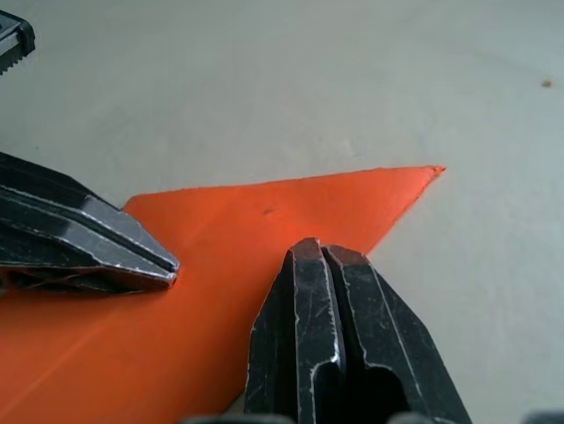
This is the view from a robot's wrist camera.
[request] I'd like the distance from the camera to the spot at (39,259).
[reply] 97 millimeters
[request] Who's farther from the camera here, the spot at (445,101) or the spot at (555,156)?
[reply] The spot at (445,101)
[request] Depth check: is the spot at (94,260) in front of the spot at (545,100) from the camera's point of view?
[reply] Yes
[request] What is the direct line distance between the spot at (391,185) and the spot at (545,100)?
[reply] 68 millimeters
